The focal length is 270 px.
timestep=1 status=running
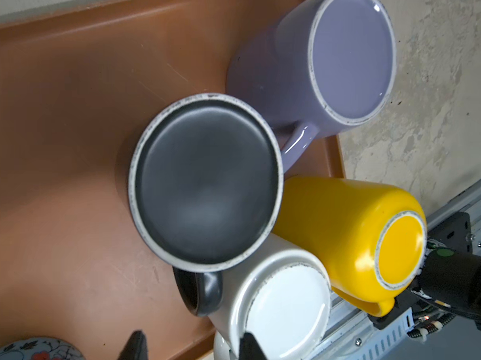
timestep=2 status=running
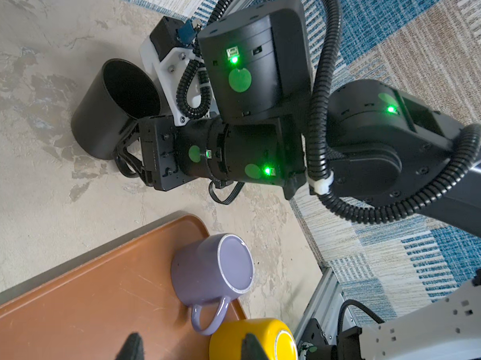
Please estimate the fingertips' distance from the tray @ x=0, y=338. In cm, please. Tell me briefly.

It's 23.3 cm.

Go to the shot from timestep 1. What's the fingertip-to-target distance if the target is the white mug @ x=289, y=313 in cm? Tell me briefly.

I estimate 9.9 cm.

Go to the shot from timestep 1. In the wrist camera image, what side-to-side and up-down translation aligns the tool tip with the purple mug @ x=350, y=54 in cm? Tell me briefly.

That's 9.1 cm to the right and 8.8 cm up.

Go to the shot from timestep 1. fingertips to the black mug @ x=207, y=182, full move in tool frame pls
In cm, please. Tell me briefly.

The fingertips need to go 0.4 cm to the right, 3.6 cm up and 5.7 cm forward.

